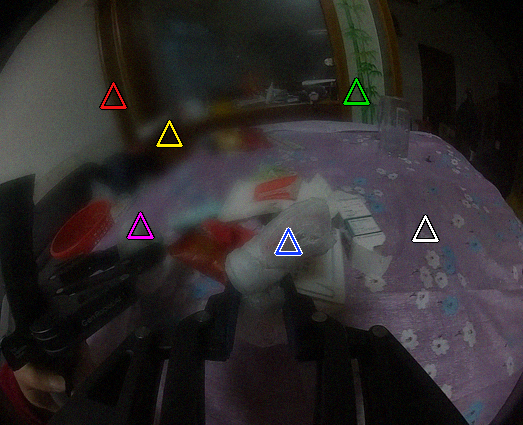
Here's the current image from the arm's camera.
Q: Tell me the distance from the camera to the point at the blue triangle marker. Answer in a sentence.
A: The distance from the camera to the point at the blue triangle marker is 9.7 centimetres.
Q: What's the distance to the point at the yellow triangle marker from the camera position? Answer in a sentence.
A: Measured from the camera, the point at the yellow triangle marker is 101.6 centimetres away.
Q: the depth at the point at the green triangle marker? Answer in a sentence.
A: The distance between the lens and the point at the green triangle marker is 72.9 centimetres.
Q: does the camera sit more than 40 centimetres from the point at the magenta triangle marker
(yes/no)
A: no
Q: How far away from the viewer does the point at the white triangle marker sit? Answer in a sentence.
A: The scene depth at the point at the white triangle marker is 20.3 centimetres.
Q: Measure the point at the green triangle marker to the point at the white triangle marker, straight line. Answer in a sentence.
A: Taking depth into account, the point at the green triangle marker and the point at the white triangle marker are 88.5 centimetres apart.
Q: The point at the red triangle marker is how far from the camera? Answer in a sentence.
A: From the viewpoint of this photo, the point at the red triangle marker is 95.2 centimetres away.
